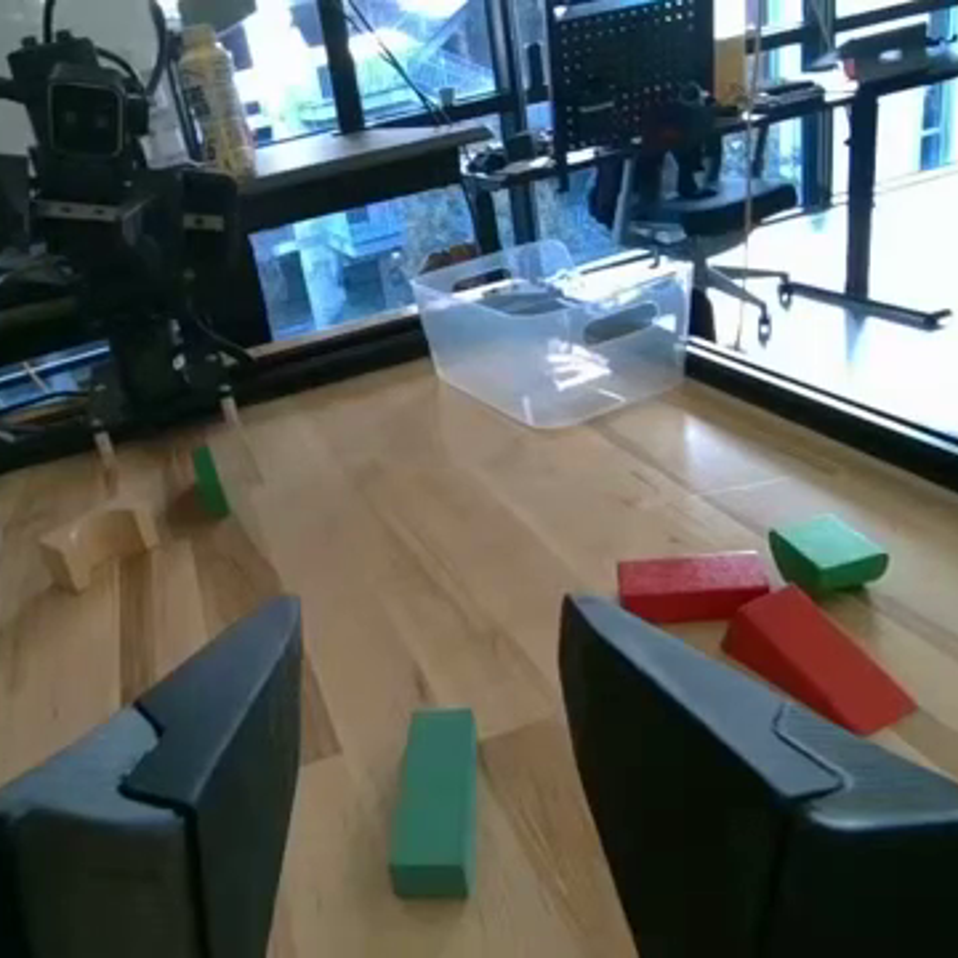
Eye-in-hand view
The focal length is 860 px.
gripper advance to level with the red block at pixel (783, 639): 18.9 centimetres
the red block at pixel (783, 639) left-right relation to gripper: right
forward reach from the jaw tips to the green block at pixel (435, 802): 14.1 centimetres
the red block at pixel (783, 639) vertical displacement from fingertip boresight, wrist camera: down: 11.6 centimetres
